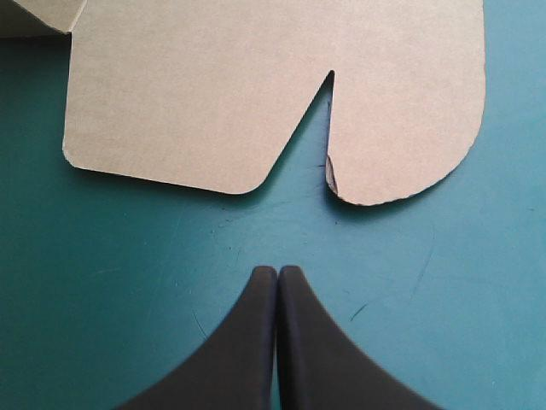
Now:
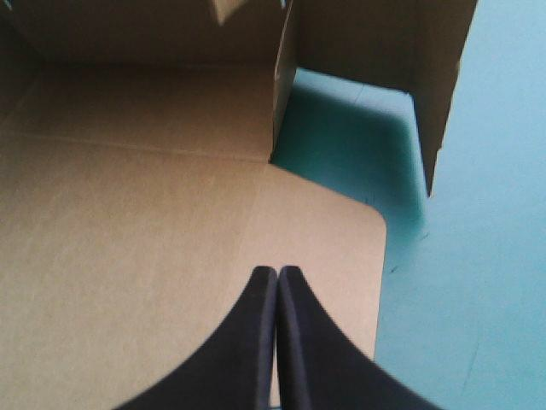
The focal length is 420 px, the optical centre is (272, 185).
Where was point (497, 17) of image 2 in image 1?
out of view
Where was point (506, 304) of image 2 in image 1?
[466, 214]
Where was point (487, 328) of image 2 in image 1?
[444, 238]
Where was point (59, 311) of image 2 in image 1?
out of view
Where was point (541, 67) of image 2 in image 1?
out of view
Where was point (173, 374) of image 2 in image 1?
on the gripper
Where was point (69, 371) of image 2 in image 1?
out of view
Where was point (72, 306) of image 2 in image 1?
out of view
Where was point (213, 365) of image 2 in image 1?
on the gripper
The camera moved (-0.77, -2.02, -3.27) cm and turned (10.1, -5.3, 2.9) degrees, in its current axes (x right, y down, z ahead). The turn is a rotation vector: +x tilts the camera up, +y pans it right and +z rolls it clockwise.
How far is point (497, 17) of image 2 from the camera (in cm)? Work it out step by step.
Same point in image 1: out of view, so can't triangulate
Depth ≈ 39.1 cm
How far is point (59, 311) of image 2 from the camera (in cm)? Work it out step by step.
Same point in image 1: out of view, so can't triangulate
Depth ≈ 29.4 cm
